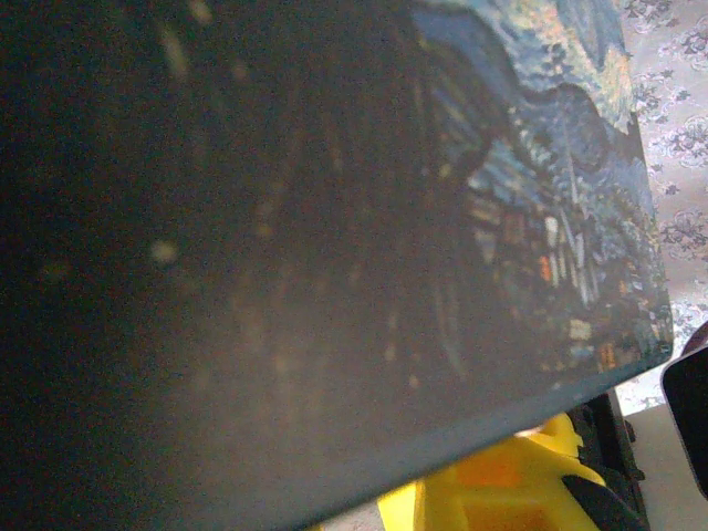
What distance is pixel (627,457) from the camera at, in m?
0.141 m
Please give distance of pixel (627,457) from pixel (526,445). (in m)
0.100 m
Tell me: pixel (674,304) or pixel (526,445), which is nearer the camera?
pixel (526,445)
